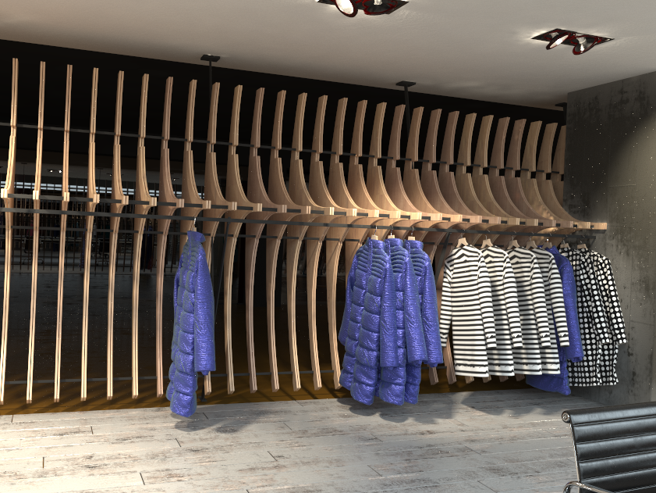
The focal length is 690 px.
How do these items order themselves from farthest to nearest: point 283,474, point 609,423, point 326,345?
point 326,345, point 283,474, point 609,423

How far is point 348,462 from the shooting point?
4158 millimetres

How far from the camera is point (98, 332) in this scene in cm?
869

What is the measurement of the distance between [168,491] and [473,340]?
8.95 feet

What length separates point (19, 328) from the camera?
28.6 feet

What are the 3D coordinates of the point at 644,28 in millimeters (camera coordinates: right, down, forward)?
(2053, -1412, 4505)

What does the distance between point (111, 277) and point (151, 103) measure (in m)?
4.07

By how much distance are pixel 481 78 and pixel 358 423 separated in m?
3.15

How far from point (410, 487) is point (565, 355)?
2393 millimetres

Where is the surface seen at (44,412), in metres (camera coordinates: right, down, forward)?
(-2.05, 1.20, 4.98)

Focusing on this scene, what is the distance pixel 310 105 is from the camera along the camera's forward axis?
8.43m

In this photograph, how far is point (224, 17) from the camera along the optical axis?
15.1 feet

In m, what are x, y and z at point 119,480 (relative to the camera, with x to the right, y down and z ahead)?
(-1.11, 1.25, 3.69)

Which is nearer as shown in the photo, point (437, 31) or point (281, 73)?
point (437, 31)

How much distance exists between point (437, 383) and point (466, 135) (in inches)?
92.1

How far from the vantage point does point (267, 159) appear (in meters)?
12.3

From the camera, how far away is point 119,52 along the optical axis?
5.65 m

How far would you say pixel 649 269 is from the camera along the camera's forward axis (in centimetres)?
561

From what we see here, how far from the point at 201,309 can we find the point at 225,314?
1100 mm

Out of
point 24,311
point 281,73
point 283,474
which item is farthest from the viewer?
point 24,311

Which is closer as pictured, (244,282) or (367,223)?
(367,223)

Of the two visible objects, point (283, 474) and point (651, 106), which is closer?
point (283, 474)

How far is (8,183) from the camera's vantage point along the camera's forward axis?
4.63 meters
